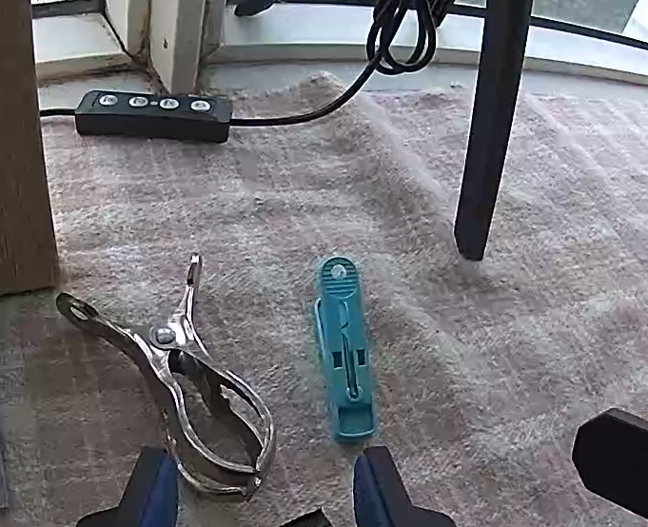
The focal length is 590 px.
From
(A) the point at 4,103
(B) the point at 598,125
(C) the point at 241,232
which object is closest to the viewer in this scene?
(A) the point at 4,103

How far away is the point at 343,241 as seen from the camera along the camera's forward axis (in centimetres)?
22.6

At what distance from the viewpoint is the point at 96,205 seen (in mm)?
214

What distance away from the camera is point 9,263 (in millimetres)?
170

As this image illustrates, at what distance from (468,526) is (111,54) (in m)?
0.258

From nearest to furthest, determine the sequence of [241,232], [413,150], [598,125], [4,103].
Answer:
[4,103], [241,232], [413,150], [598,125]

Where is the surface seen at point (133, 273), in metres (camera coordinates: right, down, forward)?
(-0.066, 0.003, 0.197)

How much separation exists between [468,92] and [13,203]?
0.858ft

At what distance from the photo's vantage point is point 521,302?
9.26 inches

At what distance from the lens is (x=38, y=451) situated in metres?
0.147

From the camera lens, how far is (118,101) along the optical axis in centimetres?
24.3

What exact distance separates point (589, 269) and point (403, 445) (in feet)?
0.471

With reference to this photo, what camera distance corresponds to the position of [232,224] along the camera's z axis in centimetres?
22.4

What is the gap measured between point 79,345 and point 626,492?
15.9cm

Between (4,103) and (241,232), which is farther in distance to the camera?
(241,232)

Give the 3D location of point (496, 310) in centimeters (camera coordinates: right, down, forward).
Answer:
(6.9, 1.8, 22.8)

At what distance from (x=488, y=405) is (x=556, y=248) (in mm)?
107

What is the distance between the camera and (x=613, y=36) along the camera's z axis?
0.462 m

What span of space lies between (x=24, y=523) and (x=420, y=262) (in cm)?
17.3

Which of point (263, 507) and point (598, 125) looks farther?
point (598, 125)

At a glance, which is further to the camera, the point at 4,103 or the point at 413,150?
the point at 413,150

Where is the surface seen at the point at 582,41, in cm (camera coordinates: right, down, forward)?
(22.1, -19.0, 43.7)

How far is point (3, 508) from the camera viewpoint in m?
0.132
